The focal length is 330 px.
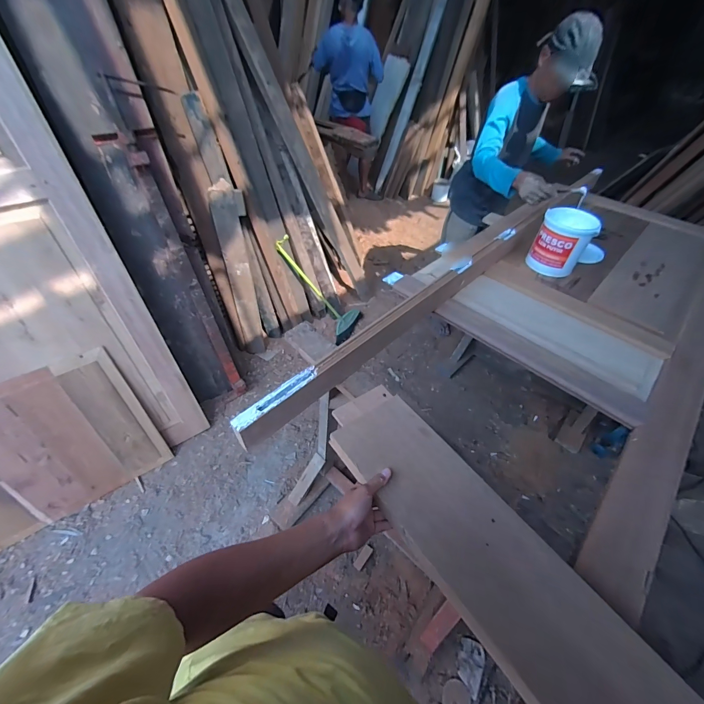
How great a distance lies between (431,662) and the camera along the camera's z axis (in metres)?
1.120

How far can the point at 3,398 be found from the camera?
3.680ft

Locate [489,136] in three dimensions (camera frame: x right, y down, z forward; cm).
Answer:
(58.9, -92.1, 138.9)

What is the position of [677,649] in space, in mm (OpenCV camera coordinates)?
(1229, 1123, 1229)

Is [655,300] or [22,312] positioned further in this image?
[655,300]

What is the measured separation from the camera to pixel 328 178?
7.334 ft

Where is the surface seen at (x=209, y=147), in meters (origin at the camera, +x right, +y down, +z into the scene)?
(-0.601, -0.860, 1.367)

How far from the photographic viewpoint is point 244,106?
1.427 metres

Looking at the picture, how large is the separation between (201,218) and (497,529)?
5.365 feet

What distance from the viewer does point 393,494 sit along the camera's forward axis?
0.582 m

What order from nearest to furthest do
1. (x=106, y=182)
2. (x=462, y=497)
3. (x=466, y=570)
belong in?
1. (x=466, y=570)
2. (x=462, y=497)
3. (x=106, y=182)

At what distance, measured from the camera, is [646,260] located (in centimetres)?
134.5

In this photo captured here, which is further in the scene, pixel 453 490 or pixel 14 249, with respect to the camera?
pixel 14 249

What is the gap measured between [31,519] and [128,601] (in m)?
1.527

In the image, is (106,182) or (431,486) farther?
(106,182)

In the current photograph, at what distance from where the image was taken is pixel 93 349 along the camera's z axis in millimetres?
1225

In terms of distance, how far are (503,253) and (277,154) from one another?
1202 mm

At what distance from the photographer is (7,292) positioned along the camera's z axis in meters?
1.032

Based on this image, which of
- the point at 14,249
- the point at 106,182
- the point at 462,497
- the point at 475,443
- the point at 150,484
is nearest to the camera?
the point at 462,497

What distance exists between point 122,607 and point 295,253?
1.752 meters

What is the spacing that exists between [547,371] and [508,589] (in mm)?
621

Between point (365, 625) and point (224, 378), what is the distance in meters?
1.244

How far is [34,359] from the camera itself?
1.139m
